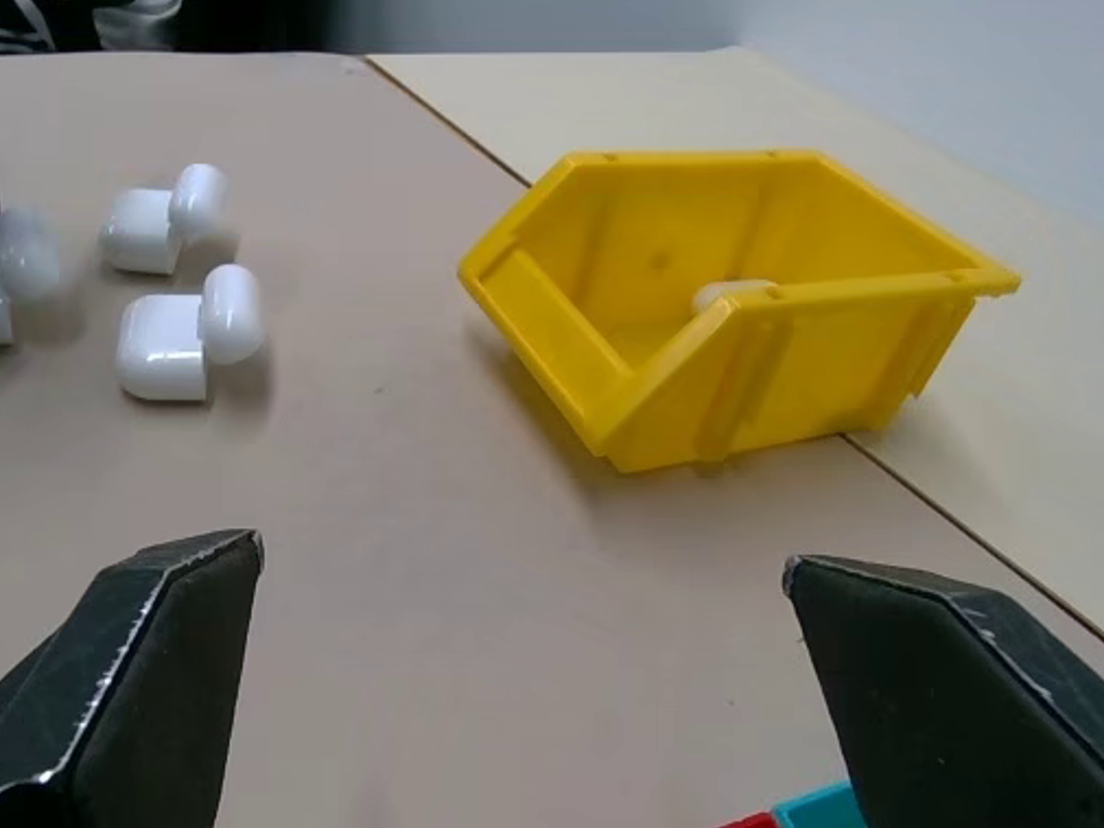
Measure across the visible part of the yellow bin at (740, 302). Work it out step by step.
True span ≈ 15.7 cm
Endpoints: (585, 154), (871, 426)
Span in the image = √((871 − 585)² + (426 − 154)²) = 395 px
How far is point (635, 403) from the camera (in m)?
0.269
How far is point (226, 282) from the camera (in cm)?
30.4
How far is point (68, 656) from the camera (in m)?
0.064
